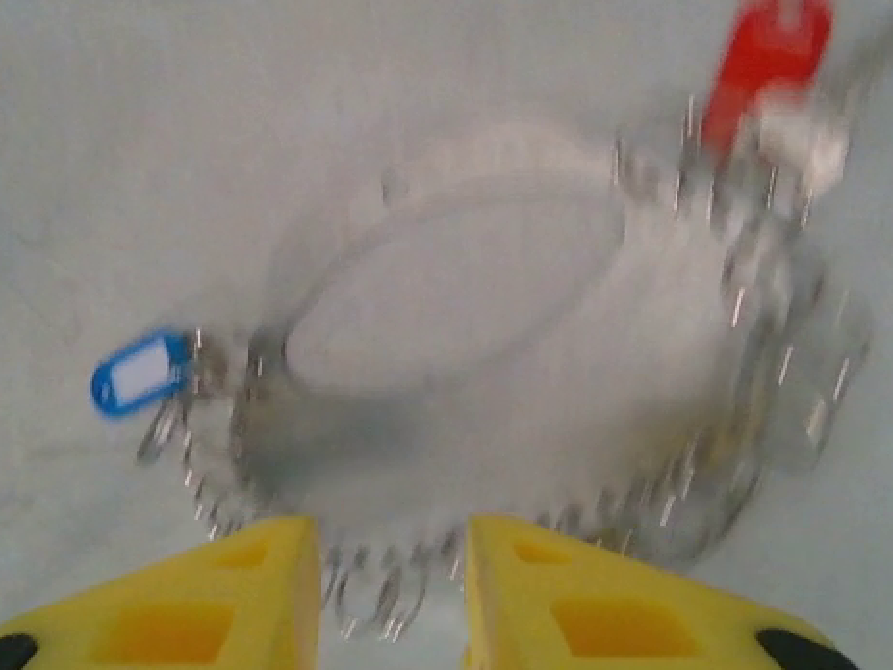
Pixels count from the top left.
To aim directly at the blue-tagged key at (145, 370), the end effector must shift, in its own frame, down.
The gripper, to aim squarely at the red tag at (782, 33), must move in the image up.
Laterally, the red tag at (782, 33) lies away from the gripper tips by 10cm right.
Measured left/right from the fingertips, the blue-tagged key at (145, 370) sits 9cm left.
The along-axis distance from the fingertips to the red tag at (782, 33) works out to 13cm.
